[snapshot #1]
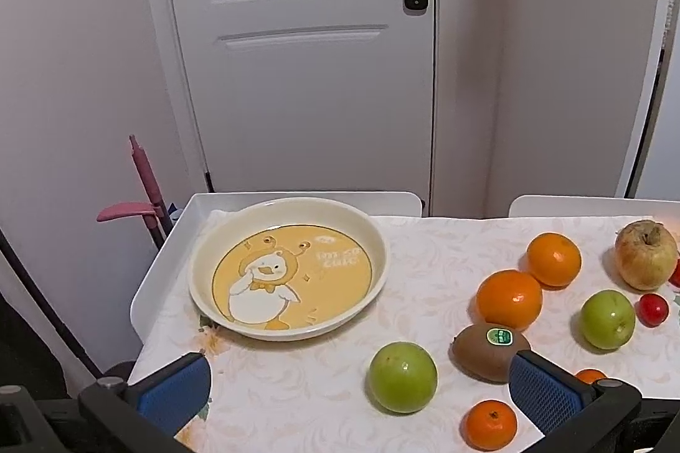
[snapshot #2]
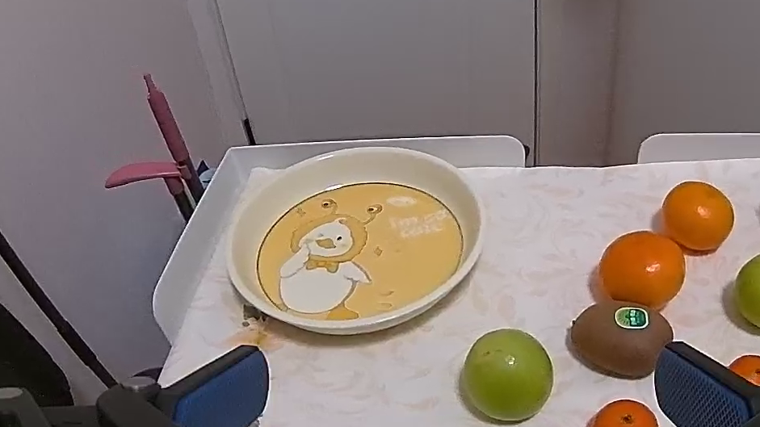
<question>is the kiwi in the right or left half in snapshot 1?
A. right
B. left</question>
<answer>A</answer>
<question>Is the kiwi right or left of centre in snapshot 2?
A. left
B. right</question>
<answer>B</answer>
